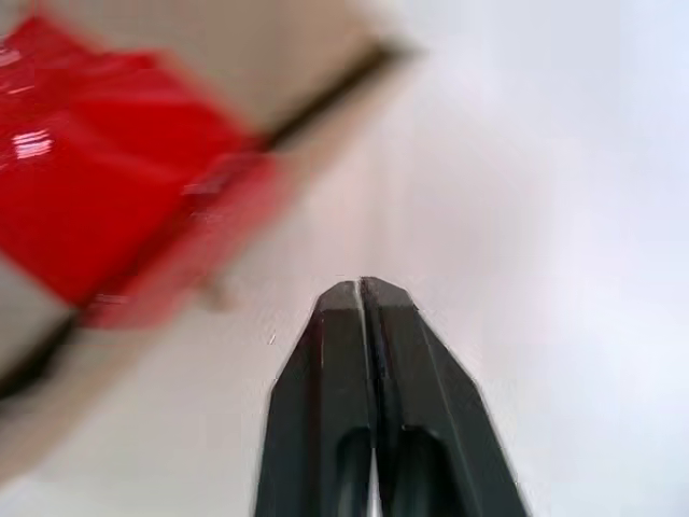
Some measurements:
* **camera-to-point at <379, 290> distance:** 8 cm
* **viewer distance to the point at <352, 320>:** 8 cm
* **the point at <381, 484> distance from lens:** 6 cm
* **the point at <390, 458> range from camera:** 6 cm
